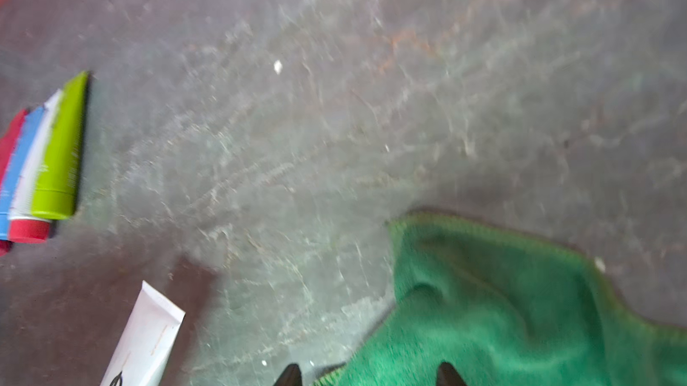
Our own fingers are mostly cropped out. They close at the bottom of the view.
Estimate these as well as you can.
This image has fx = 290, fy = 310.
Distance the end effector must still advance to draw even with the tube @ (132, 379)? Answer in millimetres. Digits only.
55
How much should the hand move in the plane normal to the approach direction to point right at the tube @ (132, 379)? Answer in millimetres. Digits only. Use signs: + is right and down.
(-149, 77)
